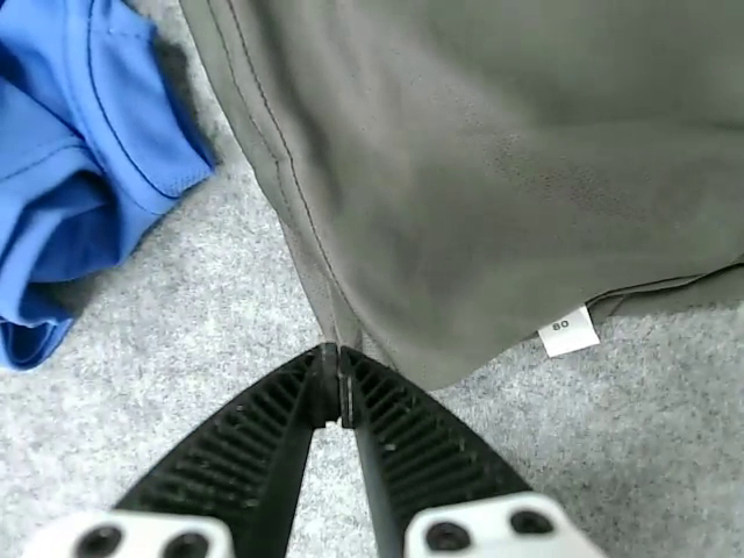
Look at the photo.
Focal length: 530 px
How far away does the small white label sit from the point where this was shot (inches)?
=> 6.7 in
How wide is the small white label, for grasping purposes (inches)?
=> 0.7 in
